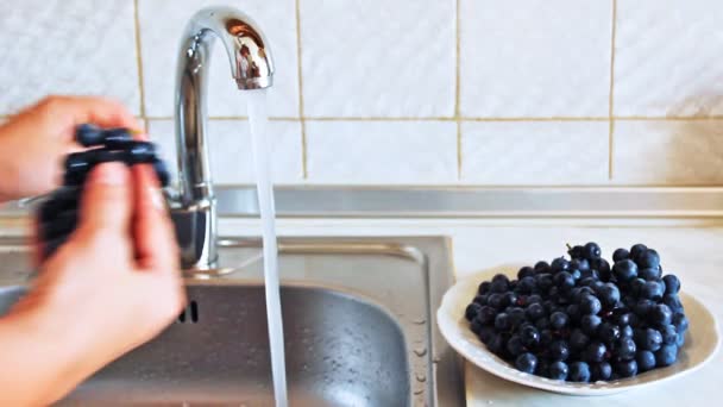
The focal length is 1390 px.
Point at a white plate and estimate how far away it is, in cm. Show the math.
Position in the image: (503, 369)
Opposite edges: (441, 331), (710, 357)
Apparent size = √((710 − 441)² + (357 − 331)²) = 270 px
Actual size ≈ 23.5 cm
Depth = focal length × actual size / apparent size = 1390 × 23.5 / 270 = 121.0 cm
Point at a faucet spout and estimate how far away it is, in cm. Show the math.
Position in the image: (194, 119)
Opposite edges: (184, 267), (227, 7)
Apparent size = √((227 − 184)² + (267 − 7)²) = 264 px
Actual size ≈ 27.6 cm
Depth = focal length × actual size / apparent size = 1390 × 27.6 / 264 = 145.3 cm
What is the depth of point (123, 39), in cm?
165.5
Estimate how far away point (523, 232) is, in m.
1.611
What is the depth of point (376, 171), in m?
1.672
